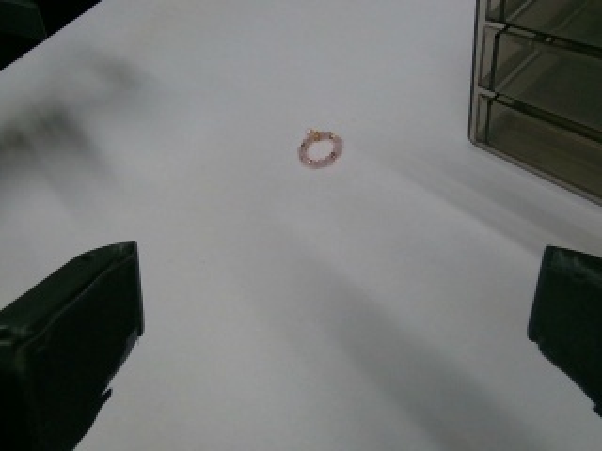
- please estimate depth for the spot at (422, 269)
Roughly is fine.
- 191mm
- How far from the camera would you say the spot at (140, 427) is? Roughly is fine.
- 193mm
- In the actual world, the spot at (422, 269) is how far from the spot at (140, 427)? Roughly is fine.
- 154mm
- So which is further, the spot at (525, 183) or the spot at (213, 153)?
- the spot at (213, 153)
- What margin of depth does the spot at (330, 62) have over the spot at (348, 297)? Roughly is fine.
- 95mm
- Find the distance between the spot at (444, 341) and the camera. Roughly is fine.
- 172mm
